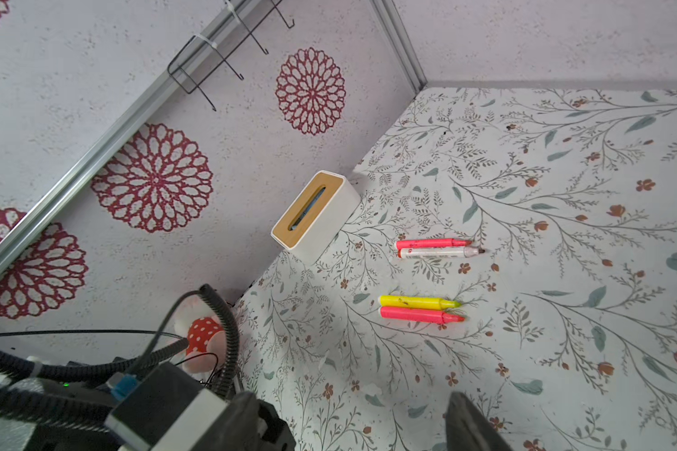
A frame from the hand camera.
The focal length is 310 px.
Tell me whether the jaws would still fall short of the white pen near (452,251) once pushed 70 centimetres along their axis. Answer yes or no. No
Do I correct left or right to get aligned with the white pen near (452,251)? Right
Estimate the left/right move needed to align the gripper with the yellow pen near (410,302). 8.5 centimetres right
How far must I push the gripper forward so the fingertips line up with the yellow pen near (410,302)? 27.4 centimetres
